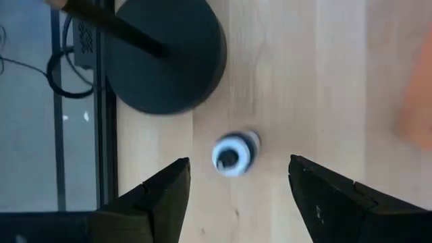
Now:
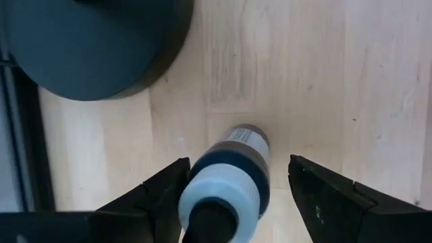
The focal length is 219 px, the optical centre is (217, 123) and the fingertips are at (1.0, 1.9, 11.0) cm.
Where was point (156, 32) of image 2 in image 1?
[203, 77]
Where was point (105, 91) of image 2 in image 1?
[168, 110]
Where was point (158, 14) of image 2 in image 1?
[205, 67]
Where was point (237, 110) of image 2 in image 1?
[249, 123]
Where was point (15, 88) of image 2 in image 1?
[106, 105]
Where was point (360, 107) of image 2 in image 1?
[325, 123]
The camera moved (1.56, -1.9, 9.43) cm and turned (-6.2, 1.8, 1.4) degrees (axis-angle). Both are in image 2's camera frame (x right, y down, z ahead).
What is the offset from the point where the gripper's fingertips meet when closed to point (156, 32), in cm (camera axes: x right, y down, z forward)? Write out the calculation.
In image 1: (203, 77)
Lens distortion: small
Corrected for the turn = (203, 77) rotated by (6.2, -1.8, -1.4) degrees = (194, 52)
Disparity in x = 194 - 156 = 38 px
Pixels from centre = 194 - 217 = -23 px
Depth = (focal length × move right - pixels from centre × move ahead) / disparity = (219 × 1.56 - (-23) × 9.43) / 38 = (341.64 - (-216.89)) / 38 = 558.53 / 38 = 14.7 cm
Right of the camera = (x - centre x) × depth / focal length = (156 - 217) × 14.7 / 219 = -4.1 cm
Down from the camera = (y - centre y) × depth / focal length = (32 - 123) × 14.7 / 219 = -6.1 cm
From the fingertips = (right, down, depth) - fingertips = (-4.1, -6.1, 14.7) - (1.0, 1.9, 11.0) = (-5.1, -8.0, 3.7) cm
Would closing now pinch that exact spot? no
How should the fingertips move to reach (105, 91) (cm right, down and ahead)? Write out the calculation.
In image 1: (168, 110)
Lens distortion: small
Corrected for the turn = (168, 110) rotated by (6.2, -1.8, -1.4) degrees = (159, 87)
Disparity in x = 159 - 105 = 54 px
Pixels from centre = 159 - 217 = -58 px
Depth = (focal length × move right - pixels from centre × move ahead) / disparity = (219 × 1.56 - (-58) × 9.43) / 54 = (341.64 - (-546.94)) / 54 = 888.58 / 54 = 16.5 cm
Right of the camera = (x - centre x) × depth / focal length = (105 - 217) × 16.5 / 219 = -8.4 cm
Down from the camera = (y - centre y) × depth / focal length = (91 - 123) × 16.5 / 219 = -2.4 cm
From the fingertips = (right, down, depth) - fingertips = (-8.4, -2.4, 16.5) - (1.0, 1.9, 11.0) = (-9.4, -4.3, 5.5) cm
Would closing now pinch that exact spot? no
